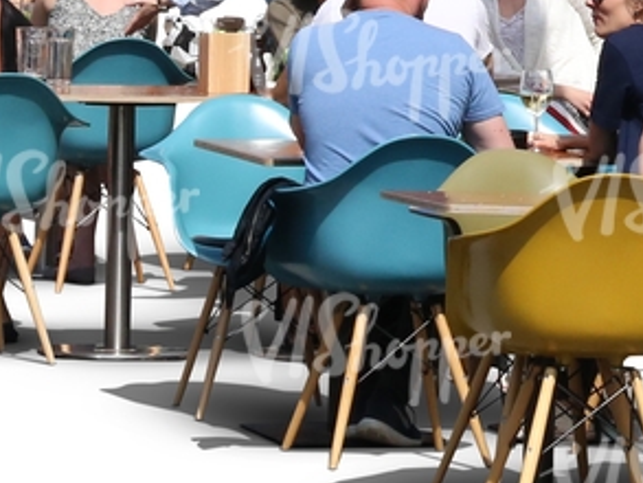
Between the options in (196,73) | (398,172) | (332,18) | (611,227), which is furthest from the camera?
(196,73)

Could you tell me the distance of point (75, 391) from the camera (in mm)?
8930

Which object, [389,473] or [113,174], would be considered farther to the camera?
[113,174]

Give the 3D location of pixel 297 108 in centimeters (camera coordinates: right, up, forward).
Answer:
(-7, 41, 785)

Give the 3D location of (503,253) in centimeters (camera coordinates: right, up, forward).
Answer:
(46, -3, 647)

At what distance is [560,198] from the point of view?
20.8 feet

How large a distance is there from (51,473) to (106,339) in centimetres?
219

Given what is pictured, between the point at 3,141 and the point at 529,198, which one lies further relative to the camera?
the point at 3,141

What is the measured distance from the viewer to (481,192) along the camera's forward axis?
23.3ft

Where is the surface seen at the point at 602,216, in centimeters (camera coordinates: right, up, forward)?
(70, 6, 637)

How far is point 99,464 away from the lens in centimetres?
771

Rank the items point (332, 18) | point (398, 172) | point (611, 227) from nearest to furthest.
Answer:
point (611, 227), point (398, 172), point (332, 18)

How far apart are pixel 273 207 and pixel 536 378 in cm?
134

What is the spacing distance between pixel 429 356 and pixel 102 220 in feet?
17.8

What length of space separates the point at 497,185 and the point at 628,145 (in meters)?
0.80

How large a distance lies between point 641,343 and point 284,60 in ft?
12.5

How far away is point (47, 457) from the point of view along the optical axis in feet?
25.6

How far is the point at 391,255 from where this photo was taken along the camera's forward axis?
7.58 meters

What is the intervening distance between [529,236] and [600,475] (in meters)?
1.40

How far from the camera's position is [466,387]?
25.5ft

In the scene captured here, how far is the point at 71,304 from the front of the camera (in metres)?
11.0

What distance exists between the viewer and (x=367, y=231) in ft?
24.8
